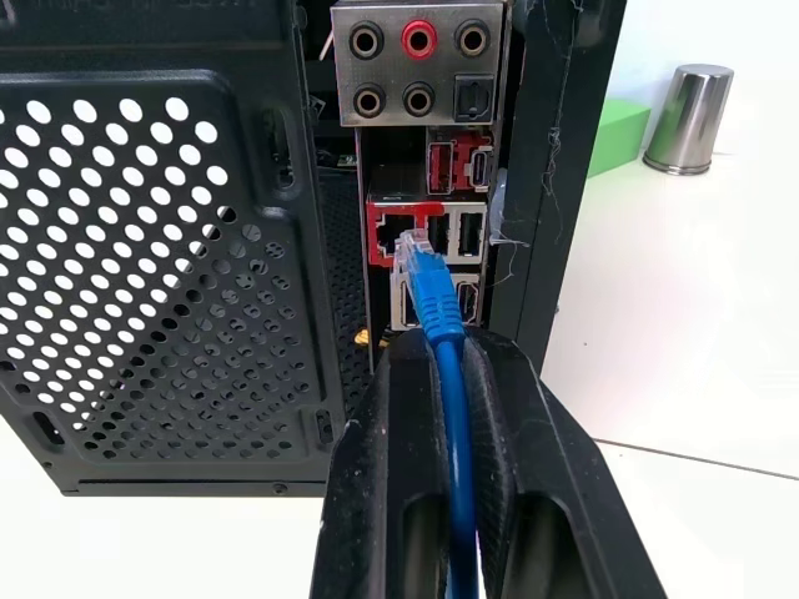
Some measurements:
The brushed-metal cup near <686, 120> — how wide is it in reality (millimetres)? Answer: 50 mm
